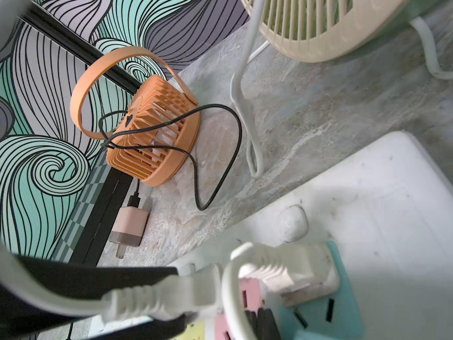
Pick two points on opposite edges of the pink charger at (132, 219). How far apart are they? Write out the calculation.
Real size ~ 4.2 cm
Edges: (117, 214), (146, 225)
Size in the image = sqrt((146 - 117)**2 + (225 - 214)**2) = 31 px
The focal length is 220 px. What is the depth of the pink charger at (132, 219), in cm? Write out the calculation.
Distance from the camera = focal length * real size / size in the image = 220 * 4.2 / 31 = 29.8 cm
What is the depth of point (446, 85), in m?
0.117
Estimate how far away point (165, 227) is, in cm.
27.0
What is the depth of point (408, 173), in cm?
8.8
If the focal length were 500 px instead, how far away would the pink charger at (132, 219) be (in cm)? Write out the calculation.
Distance from the camera = focal length * real size / size in the image = 500 * 4.2 / 31 = 67.7 cm
